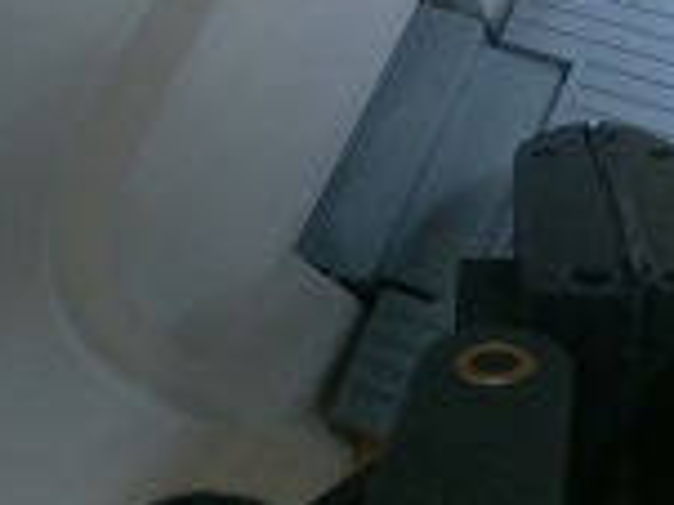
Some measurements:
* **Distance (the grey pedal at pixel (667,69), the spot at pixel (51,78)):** 7 centimeters
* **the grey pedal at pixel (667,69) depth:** 11 centimeters
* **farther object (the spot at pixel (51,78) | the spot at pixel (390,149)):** the spot at pixel (390,149)
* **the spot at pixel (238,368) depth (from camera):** 8 centimeters
